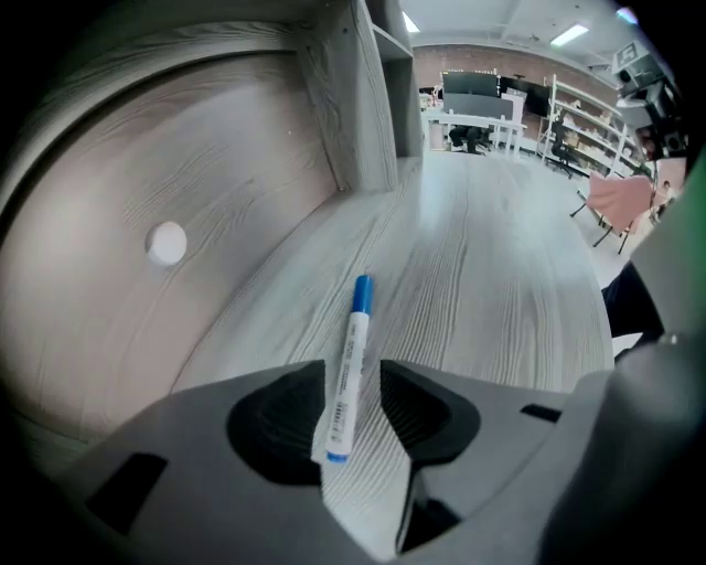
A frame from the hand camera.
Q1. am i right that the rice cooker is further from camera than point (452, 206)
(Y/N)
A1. This image doesn't seem to have a rice cooker in it.

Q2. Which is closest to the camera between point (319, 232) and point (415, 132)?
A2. Point (319, 232).

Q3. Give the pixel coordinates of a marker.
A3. (352, 332)

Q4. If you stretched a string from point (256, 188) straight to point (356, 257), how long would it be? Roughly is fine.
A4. 156 mm.

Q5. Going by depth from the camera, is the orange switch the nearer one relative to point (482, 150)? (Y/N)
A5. I'd need a view that shows the orange switch, and this one doesn't.

